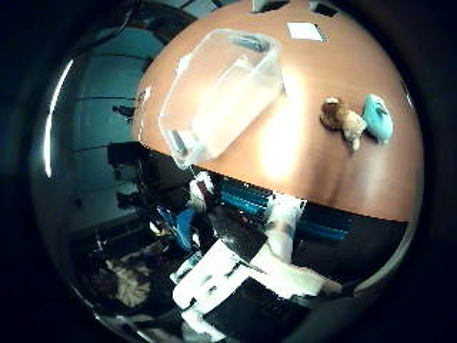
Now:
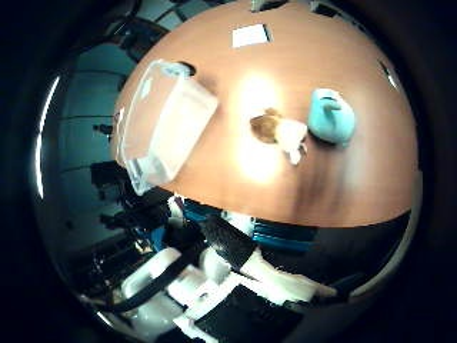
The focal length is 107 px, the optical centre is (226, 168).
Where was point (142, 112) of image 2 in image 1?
[190, 80]
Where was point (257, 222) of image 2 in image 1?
[307, 207]
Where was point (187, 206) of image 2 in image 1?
[224, 188]
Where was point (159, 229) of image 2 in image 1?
[187, 211]
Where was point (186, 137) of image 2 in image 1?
[252, 110]
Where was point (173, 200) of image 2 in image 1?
[195, 184]
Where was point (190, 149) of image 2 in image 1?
[247, 124]
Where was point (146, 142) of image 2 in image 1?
[186, 115]
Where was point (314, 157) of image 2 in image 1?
[363, 149]
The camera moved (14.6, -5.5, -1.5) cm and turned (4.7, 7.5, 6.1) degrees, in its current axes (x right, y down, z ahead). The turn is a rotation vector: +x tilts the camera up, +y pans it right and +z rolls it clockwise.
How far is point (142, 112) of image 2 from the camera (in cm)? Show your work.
Match in image 1: (190, 80)
Lens distortion: too large to triangulate
Depth by eye ~ 35.4 cm
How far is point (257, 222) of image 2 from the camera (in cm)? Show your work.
Match in image 1: (307, 207)
Lens distortion: too large to triangulate
Depth by eye ~ 37.2 cm
